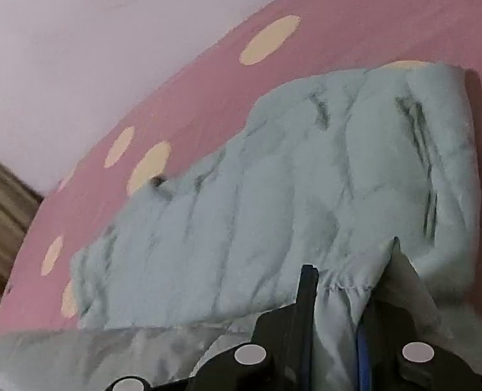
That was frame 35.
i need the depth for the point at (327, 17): Close to 47.2 cm.
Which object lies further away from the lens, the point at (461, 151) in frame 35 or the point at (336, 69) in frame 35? The point at (336, 69) in frame 35, it's more distant.
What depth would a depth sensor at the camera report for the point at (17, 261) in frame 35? Roughly 113.0 cm.
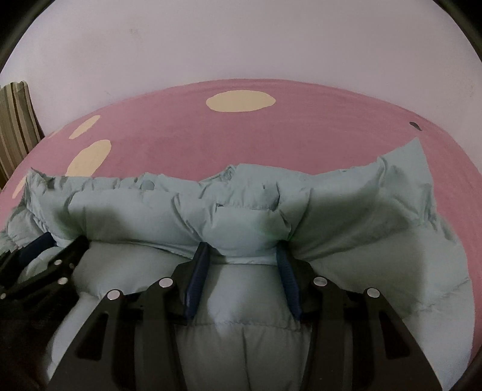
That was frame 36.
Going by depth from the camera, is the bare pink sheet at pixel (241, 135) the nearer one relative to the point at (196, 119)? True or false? true
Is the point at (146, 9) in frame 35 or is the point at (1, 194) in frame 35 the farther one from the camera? the point at (1, 194) in frame 35
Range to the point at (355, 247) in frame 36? It's about 9.8 cm away.
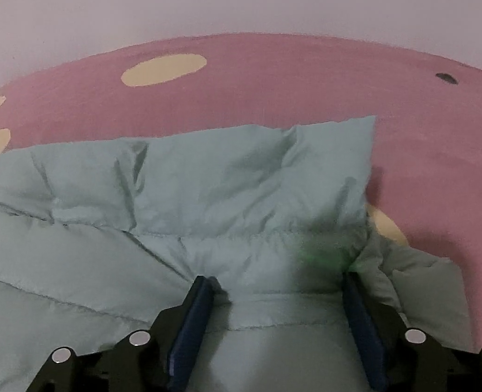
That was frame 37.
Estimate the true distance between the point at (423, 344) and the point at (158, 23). Straight line: 54.8 cm.
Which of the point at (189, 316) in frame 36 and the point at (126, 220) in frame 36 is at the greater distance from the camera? My answer is the point at (126, 220) in frame 36.
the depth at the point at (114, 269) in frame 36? The point at (114, 269) in frame 36 sits about 9.1 cm away.
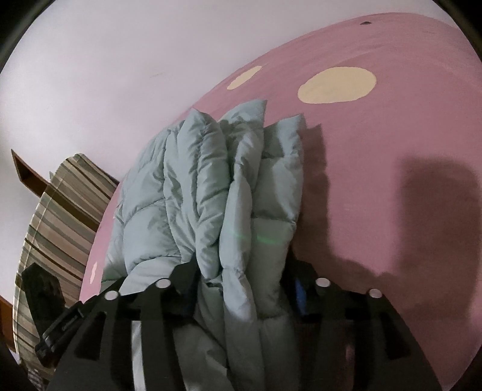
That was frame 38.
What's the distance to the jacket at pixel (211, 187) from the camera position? It's roughly 10.2 cm from the lens.
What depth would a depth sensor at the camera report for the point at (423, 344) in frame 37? I'd estimate 5.8 cm.
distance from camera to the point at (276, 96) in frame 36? 25.1 cm, roughly.
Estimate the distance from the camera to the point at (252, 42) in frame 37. 36.3 cm or so.
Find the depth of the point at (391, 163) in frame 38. It's 8.5 cm away.
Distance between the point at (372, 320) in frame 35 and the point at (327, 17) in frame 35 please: Looks like 47.3 cm.
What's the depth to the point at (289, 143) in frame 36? It's 16.7 cm away.
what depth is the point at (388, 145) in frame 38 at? Roughly 9.1 cm from the viewpoint.
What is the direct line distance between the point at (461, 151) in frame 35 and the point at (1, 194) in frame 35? approx 143.8 cm
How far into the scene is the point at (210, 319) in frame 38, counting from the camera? The camera is 7.7 cm from the point at (210, 319) in frame 38.
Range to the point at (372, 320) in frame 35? 8.8 cm or so.
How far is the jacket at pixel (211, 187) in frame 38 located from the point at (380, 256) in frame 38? roughly 9.9 cm
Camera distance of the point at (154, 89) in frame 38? Around 55.8 cm.
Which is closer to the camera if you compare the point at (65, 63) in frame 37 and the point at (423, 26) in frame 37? The point at (423, 26) in frame 37 is closest.
